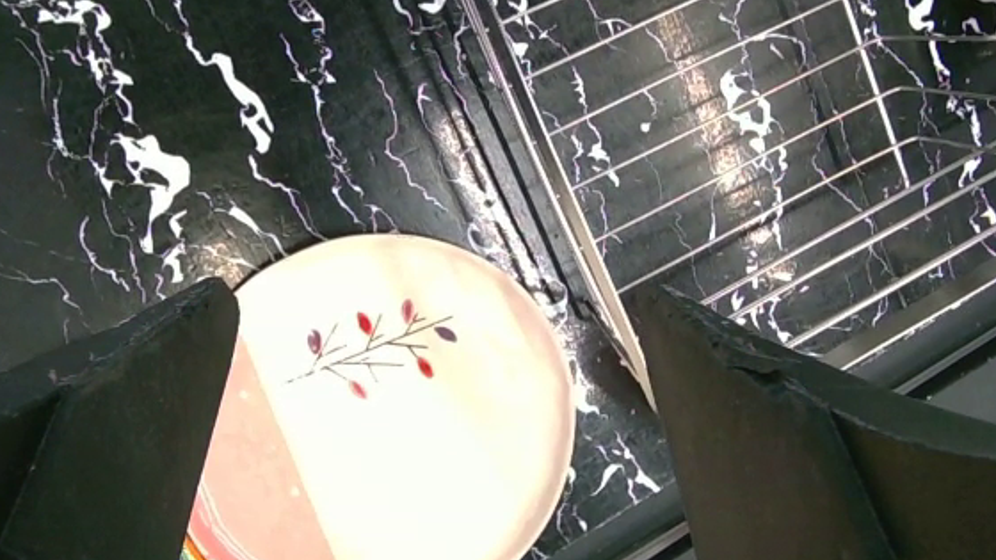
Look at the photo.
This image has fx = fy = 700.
Query: gripper pushed 10 centimeters where it points... still short of the dish rack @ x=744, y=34?
Result: yes
Query: so is the dish rack left of the tool tip or what
Result: no
Query: After going 3.2 centimeters forward, am I still short of the white plate @ x=393, y=443?
Result: yes
Query: How far should the hand move laterally to line up with the white plate @ x=393, y=443? I need it in cm.
Result: 2.7 left
